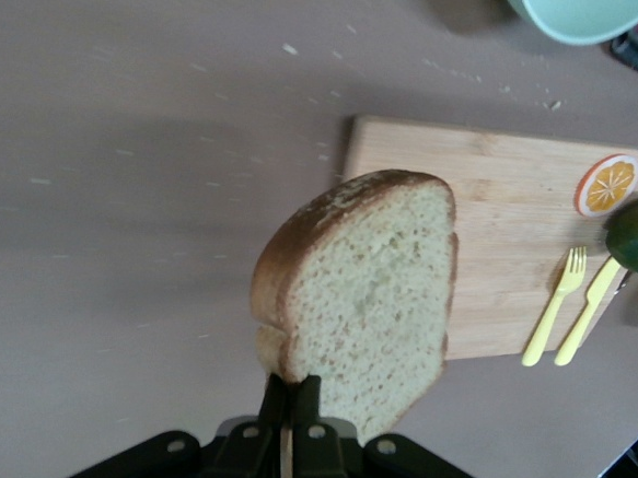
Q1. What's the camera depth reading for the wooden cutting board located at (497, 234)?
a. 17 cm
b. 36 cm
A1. b.

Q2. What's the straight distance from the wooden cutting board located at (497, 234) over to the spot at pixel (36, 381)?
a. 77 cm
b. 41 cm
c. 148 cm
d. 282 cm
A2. b.

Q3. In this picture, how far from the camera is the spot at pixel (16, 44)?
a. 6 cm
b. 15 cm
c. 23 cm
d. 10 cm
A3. c.

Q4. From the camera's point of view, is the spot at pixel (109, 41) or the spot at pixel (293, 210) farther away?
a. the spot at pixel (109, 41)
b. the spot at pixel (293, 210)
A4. b.

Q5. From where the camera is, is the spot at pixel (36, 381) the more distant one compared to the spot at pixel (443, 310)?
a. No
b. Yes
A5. b.

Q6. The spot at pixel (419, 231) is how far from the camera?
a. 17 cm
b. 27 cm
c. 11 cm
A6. a.

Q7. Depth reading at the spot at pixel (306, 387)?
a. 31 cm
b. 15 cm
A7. b.

